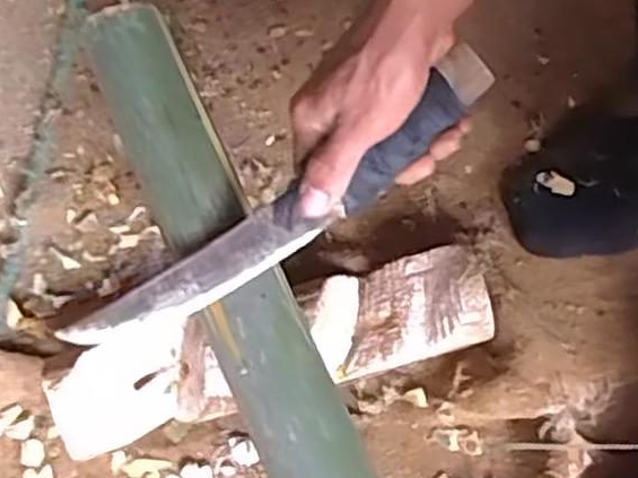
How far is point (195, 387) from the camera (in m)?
0.544
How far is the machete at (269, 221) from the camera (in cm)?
49.8
